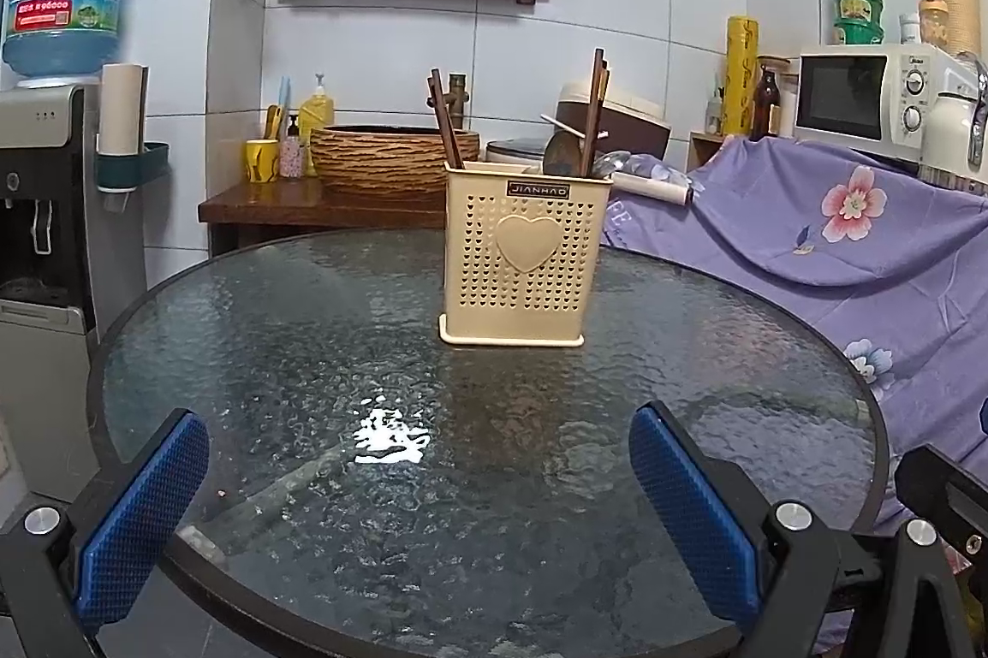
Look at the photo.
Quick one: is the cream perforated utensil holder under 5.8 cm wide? no
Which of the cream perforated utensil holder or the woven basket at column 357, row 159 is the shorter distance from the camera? cream perforated utensil holder
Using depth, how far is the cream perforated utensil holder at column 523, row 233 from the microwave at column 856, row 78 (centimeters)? 103.1
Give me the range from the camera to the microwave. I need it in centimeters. 81.3
